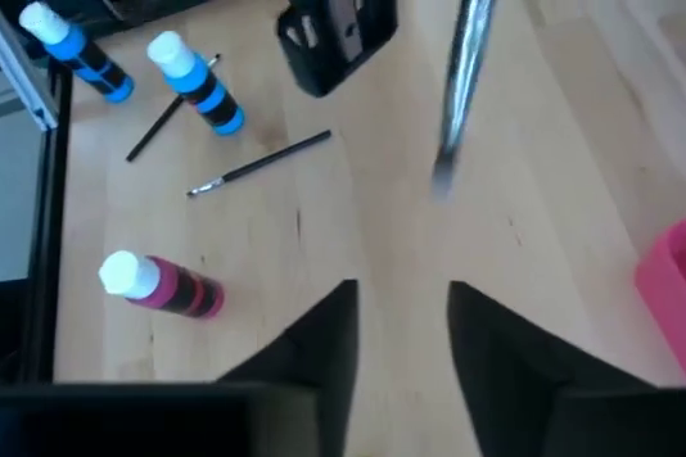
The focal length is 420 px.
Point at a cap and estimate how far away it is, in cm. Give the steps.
Pixel: (129, 271)
Opposite edges: (124, 296), (134, 255)
Span in pixels = sqrt((134 - 124)^2 + (296 - 255)^2) = 42 px
True span ≈ 2.5 cm
Depth = focal length * true span / span in pixels = 420 * 2.5 / 42 = 25.0 cm
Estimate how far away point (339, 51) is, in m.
0.188
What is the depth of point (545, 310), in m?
0.293
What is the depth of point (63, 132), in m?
0.438
